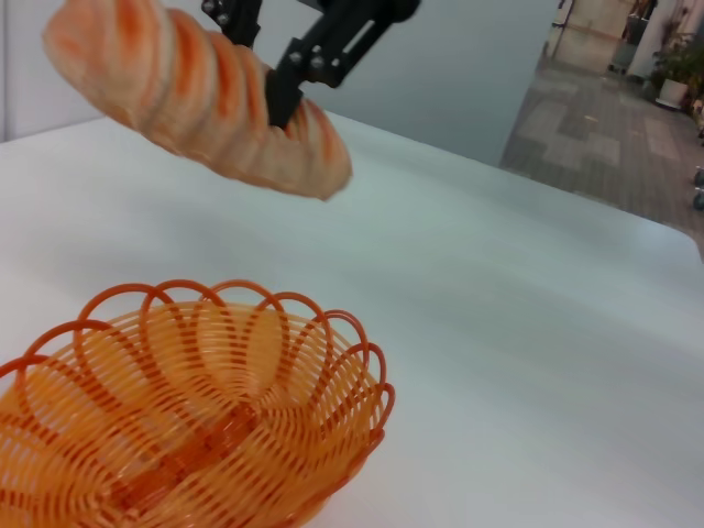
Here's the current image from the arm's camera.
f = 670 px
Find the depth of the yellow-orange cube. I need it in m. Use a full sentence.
I can't spot any yellow-orange cube.
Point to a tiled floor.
(616, 122)
